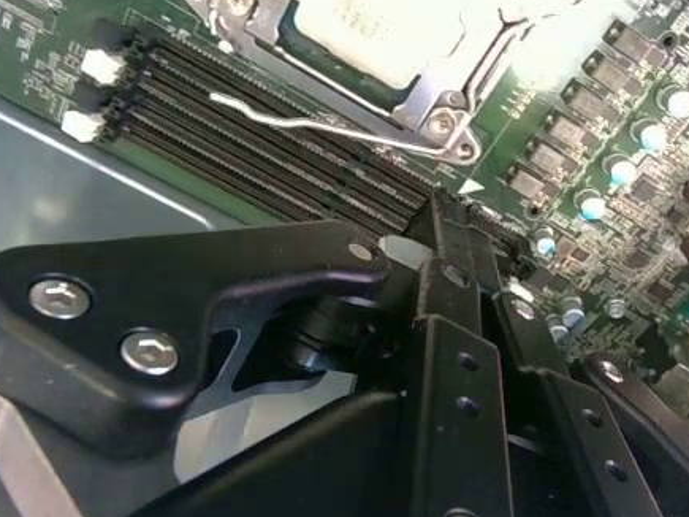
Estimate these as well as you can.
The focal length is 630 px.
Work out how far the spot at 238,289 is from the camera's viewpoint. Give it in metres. 0.089 metres.
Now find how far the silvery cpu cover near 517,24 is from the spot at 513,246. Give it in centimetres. 7.2 centimetres.
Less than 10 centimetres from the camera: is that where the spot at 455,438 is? Yes.
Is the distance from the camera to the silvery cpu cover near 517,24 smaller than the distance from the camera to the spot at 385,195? Yes.
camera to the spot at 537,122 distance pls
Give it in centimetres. 19.4 centimetres.
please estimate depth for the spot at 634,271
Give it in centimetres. 21.7 centimetres.
